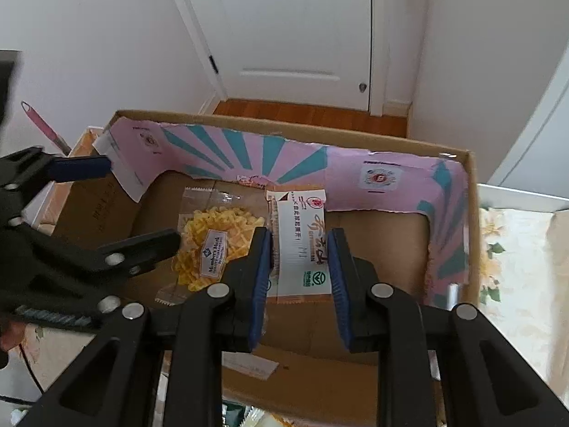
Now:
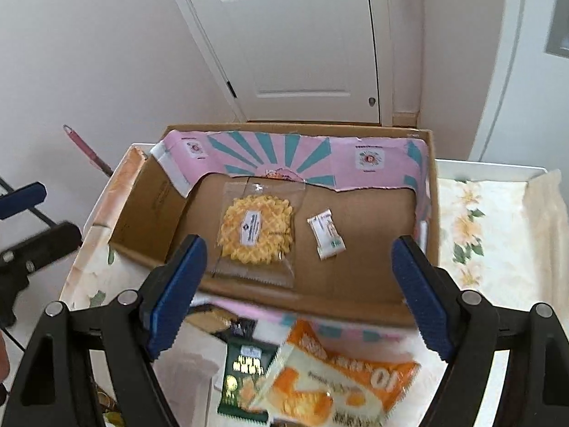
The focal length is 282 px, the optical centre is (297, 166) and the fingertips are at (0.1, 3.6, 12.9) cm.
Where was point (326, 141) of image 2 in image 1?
[322, 150]
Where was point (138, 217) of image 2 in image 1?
[77, 228]
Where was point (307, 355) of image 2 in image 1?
out of view
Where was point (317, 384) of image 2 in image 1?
out of view
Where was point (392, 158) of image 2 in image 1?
[410, 180]
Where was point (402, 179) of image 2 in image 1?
[416, 203]
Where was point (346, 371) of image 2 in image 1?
out of view
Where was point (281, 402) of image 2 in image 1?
out of view
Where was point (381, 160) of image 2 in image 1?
[395, 180]
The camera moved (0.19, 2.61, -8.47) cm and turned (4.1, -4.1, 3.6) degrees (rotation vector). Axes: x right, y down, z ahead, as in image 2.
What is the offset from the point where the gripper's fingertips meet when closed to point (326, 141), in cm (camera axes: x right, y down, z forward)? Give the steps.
In image 1: (322, 150)
Lens distortion: small
Without the rotation = (322, 150) rotated by (-4.1, 4.1, -3.6) degrees = (342, 168)
Shift in y = 168 − 141 = 27 px
Pixels from centre = 168 − 166 = 2 px
Depth = (focal length × move down − pixels from centre × move ahead) ÷ shift = (282 × 2.61 − 2 × (-8.47)) ÷ 27 = (736.02 − (-16.94)) ÷ 27 = 752.96 ÷ 27 = 27.9 cm
Right of the camera = (x − centre x) × depth ÷ focal length = (326 − 297) × 27.9 ÷ 282 = 2.9 cm
Down from the camera = (y − centre y) × depth ÷ focal length = (141 − 166) × 27.9 ÷ 282 = -2.5 cm
Offset = (right, down, depth) − fingertips = (2.9, -2.5, 27.9) − (0.1, 3.6, 12.9) = (2.8, -6.1, 15.0) cm
Between the fingers? no
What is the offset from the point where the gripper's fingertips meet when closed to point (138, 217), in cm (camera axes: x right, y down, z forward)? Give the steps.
In image 1: (77, 228)
Lens distortion: too large to triangulate
Estimated depth ≈ 29.1 cm
Right of the camera ≈ -18.8 cm
Down from the camera ≈ 6.1 cm
Offset = (right, down, depth) − fingertips = (-18.8, 6.1, 29.1) − (0.1, 3.6, 12.9) = (-18.9, 2.5, 16.2) cm
Between the fingers? no
